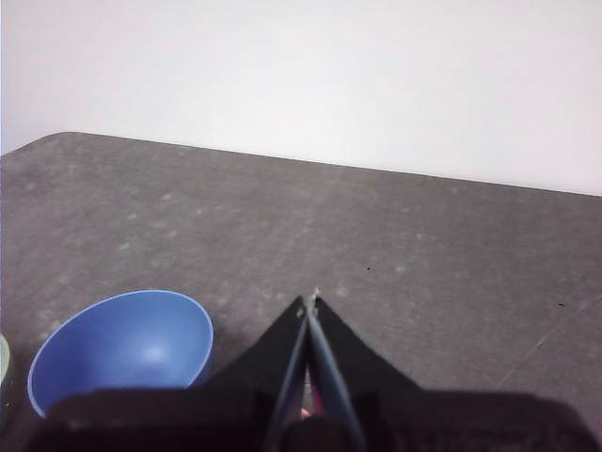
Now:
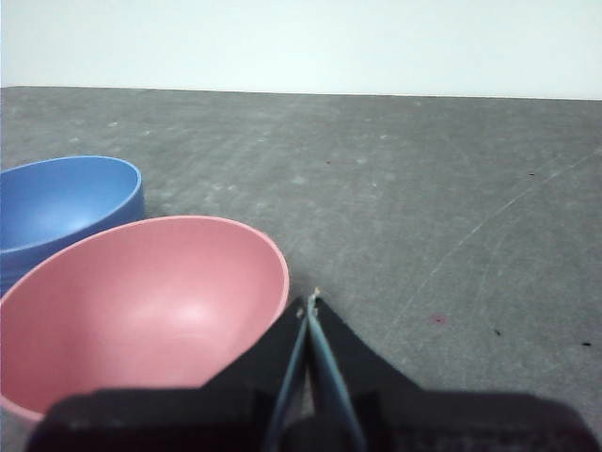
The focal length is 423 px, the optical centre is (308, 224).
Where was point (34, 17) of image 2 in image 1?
[89, 73]
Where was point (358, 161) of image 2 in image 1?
[397, 270]
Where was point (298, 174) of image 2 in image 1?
[341, 283]
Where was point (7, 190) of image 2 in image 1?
[94, 323]
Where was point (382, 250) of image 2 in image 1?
hidden
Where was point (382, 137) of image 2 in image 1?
[419, 236]
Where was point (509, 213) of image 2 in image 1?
[538, 357]
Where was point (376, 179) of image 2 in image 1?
[414, 297]
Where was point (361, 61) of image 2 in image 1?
[400, 142]
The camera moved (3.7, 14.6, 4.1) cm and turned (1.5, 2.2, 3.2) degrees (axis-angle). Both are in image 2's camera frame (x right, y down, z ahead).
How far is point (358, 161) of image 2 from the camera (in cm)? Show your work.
Match in image 1: (397, 270)
Lens distortion: small
Corrected for the turn = (397, 270) rotated by (-1.5, -2.2, -3.2) degrees = (383, 276)
Parallax in y = 276 - 161 = 115 px
Pixels from centre = 276 - 224 = 52 px
Depth = (focal length * move down - pixels from centre * move ahead) / parallax = (423 * 14.6 - 52 * 4.1) / 115 = (6175.8 - 213.2) / 115 = 5962.6 / 115 = 51.8 cm
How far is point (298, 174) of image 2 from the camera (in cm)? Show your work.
Match in image 1: (341, 283)
Lens distortion: small
Corrected for the turn = (341, 283) rotated by (-1.5, -2.2, -3.2) degrees = (328, 293)
Parallax in y = 293 - 174 = 119 px
Pixels from centre = 293 - 224 = 69 px
Depth = (focal length * move down - pixels from centre * move ahead) / parallax = (423 * 14.6 - 69 * 4.1) / 119 = (6175.8 - 282.9) / 119 = 5892.9 / 119 = 49.5 cm
